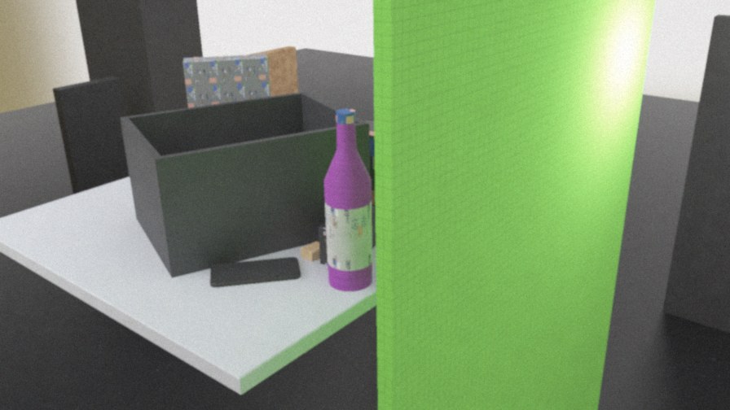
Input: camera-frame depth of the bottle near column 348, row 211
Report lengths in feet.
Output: Looks like 3.6 ft.
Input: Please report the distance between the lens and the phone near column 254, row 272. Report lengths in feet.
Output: That's 4.0 ft.
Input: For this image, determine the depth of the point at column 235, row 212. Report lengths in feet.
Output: Looks like 4.0 ft.
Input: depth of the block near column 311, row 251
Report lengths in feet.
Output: About 4.1 ft from the camera.
